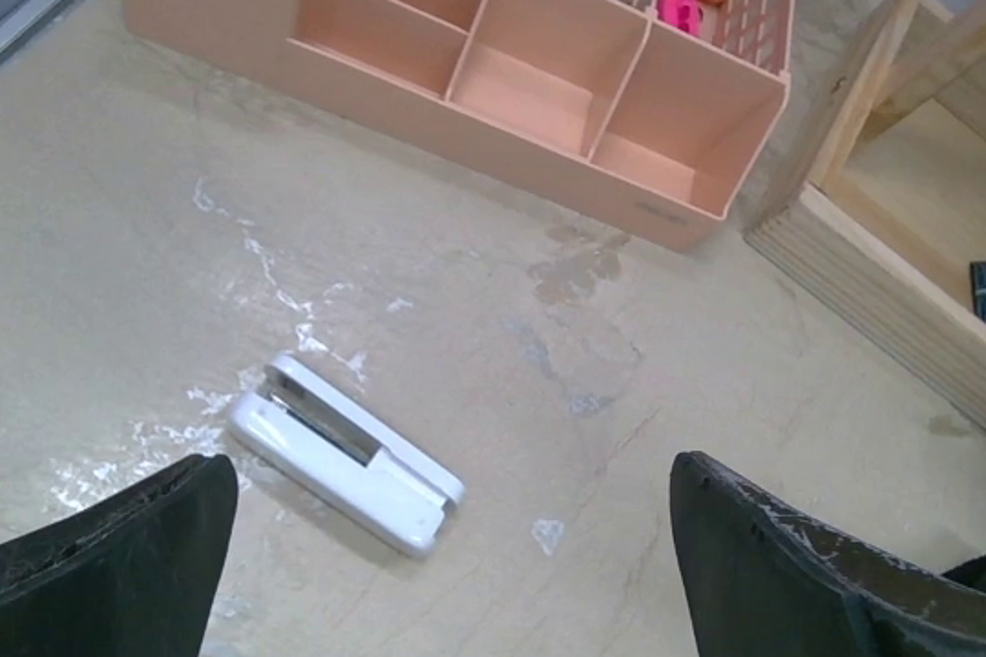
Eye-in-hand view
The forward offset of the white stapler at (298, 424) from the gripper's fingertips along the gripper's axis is 115 millimetres.
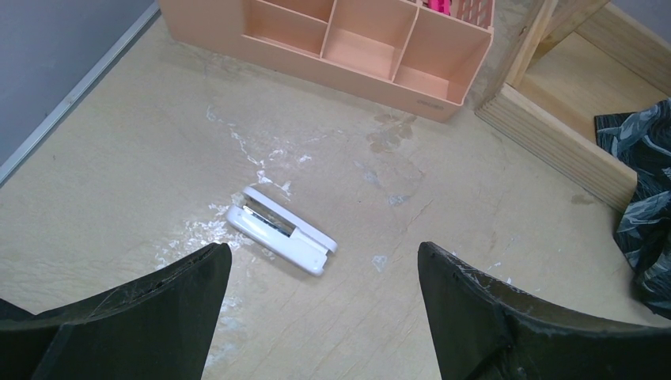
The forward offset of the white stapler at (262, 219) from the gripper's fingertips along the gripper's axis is 111 millimetres.
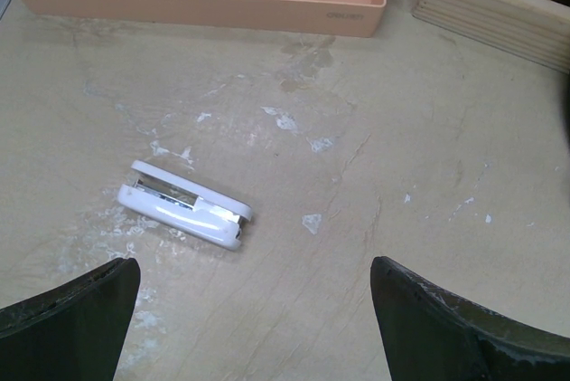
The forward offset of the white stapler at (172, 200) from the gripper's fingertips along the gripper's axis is 123 millimetres.
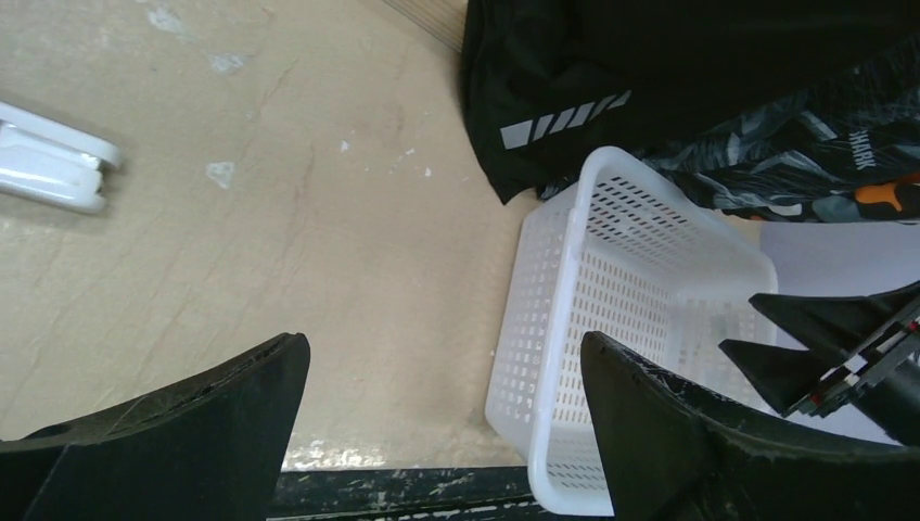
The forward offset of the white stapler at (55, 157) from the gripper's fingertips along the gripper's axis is 104 millimetres.
